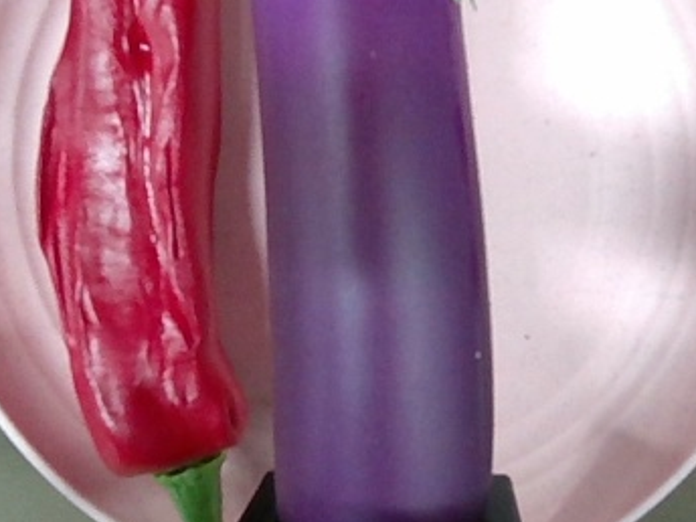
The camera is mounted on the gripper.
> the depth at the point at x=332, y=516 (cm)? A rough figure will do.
12
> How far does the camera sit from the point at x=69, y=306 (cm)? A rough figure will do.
18
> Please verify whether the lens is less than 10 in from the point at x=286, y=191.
Yes
